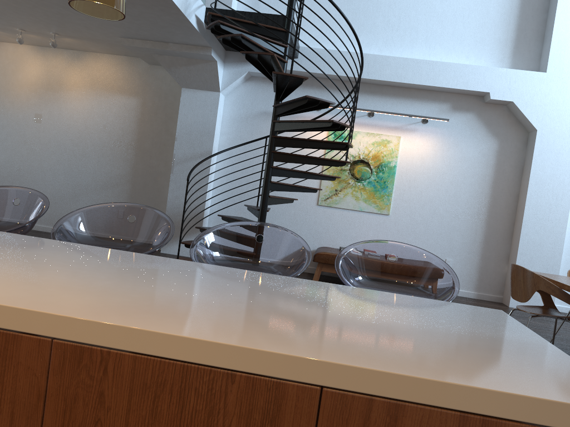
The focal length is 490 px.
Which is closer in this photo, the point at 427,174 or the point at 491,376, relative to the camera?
the point at 491,376

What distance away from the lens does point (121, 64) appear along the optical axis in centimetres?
790

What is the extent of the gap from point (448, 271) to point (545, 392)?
1.24 meters

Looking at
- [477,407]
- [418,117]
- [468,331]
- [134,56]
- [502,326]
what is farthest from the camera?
[134,56]

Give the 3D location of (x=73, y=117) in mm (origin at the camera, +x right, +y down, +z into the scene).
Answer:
(-3428, -1567, 8010)

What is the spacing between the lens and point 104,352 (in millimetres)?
1007

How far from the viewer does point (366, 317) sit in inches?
53.8

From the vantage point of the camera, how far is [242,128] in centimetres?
771

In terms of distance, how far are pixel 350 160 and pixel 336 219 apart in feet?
3.07

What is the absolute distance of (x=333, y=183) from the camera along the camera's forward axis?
7.57 meters

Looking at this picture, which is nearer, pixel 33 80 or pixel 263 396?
pixel 263 396

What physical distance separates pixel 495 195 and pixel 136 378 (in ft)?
23.7

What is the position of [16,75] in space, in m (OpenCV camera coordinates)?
(-4.41, -2.26, 8.10)

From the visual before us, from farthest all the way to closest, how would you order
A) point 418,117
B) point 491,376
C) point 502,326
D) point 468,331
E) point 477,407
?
point 418,117
point 502,326
point 468,331
point 491,376
point 477,407

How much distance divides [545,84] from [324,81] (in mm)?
3129

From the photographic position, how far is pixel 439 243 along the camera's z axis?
24.4 ft

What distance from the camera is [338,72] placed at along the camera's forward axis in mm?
7234

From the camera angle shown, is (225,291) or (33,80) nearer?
(225,291)

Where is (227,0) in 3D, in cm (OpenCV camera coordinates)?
(-85, -318, 738)

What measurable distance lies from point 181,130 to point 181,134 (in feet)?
0.19

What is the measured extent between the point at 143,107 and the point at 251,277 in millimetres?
6768

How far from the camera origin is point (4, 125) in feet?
26.7

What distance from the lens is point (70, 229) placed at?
7.47 feet
